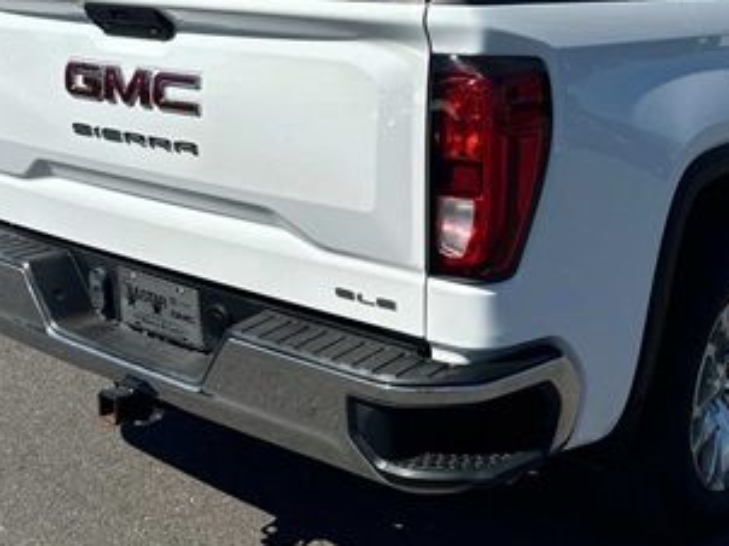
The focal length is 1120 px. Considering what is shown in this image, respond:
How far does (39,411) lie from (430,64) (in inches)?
95.5

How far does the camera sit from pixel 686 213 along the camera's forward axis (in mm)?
2674

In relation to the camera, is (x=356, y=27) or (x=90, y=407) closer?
(x=356, y=27)

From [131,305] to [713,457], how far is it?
5.40ft

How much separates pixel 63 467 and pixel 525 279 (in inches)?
77.8

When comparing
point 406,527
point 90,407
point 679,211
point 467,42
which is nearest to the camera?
point 467,42

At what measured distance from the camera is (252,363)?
2.57 meters

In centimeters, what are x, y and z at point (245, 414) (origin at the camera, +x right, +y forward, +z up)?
(-27, 263, -32)

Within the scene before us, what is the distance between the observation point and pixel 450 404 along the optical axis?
2.29 metres

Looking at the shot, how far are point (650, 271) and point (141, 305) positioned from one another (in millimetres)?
1330

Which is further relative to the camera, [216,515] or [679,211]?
[216,515]

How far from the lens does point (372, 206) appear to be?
2408mm

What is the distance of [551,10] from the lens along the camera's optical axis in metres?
2.32

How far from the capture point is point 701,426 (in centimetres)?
306

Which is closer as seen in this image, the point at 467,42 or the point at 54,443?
the point at 467,42

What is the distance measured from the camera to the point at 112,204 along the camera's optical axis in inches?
121

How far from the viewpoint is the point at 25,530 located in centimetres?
335

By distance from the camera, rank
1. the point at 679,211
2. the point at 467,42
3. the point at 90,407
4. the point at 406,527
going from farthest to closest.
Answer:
the point at 90,407
the point at 406,527
the point at 679,211
the point at 467,42

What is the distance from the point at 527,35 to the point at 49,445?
2.36 meters

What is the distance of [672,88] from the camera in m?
2.60

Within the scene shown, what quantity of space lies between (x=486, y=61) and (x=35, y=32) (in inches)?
59.8

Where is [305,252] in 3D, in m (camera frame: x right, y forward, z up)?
(-0.13, 2.59, 0.05)

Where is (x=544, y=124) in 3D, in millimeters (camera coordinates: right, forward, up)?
(370, 2269, 305)
